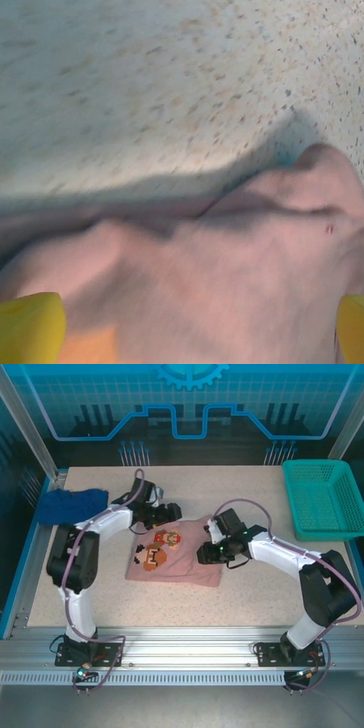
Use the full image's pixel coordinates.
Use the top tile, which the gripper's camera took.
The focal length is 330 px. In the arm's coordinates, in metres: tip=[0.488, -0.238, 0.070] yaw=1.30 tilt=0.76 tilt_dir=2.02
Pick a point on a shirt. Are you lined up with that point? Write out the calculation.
Shirt: pixel (264, 258)
Spot straight below the gripper: (143, 281)
Error right in the picture: about 0.055 m
Error up in the picture: about 0.004 m
Picture right, in the arm's axes = (cos(yaw), sin(yaw)) = (cos(1.30), sin(1.30)) = (0.267, 0.964)
Picture up, in the arm's axes = (-sin(yaw), cos(yaw)) = (-0.964, 0.267)
Move = error right * picture right + error up * picture up = 0.055 * (0.267, 0.964) + 0.004 * (-0.964, 0.267) = (0.011, 0.054) m
Target = tip + move = (0.488, -0.238) + (0.011, 0.054) = (0.499, -0.184) m
Distance to move = sqrt(0.011^2 + 0.054^2) = 0.055 m
Lined up (within 0.02 m)? 0.055 >= 0.02, so no
